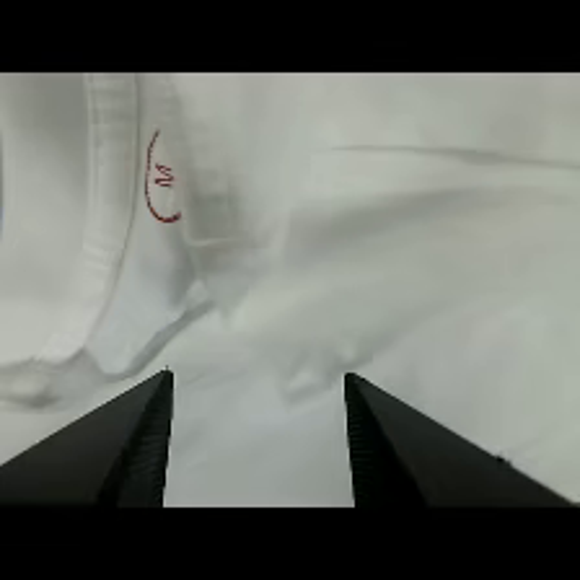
What's the distance to the surface at 242,288 from the camera position in mm? Return JSON.
Answer:
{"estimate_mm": 211}
How much more depth does the surface at 381,376 have than the surface at 146,273 in mm? Return JSON.
Answer:
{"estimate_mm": 74}
Find out if the surface at 234,273 is farther than 100 mm from the camera
Return JSON.
Answer:
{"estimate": true}
